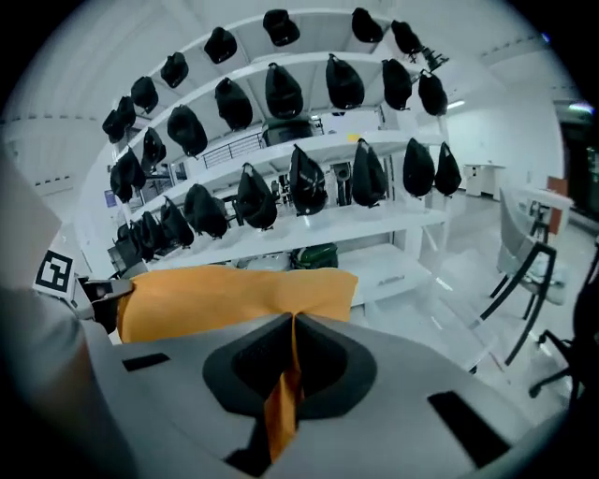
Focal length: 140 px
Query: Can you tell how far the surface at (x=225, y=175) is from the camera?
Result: roughly 51.6 cm
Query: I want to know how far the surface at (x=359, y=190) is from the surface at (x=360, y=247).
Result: roughly 91.1 cm
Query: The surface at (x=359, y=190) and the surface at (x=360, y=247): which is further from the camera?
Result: the surface at (x=360, y=247)
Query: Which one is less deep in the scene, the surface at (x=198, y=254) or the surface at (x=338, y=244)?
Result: the surface at (x=198, y=254)
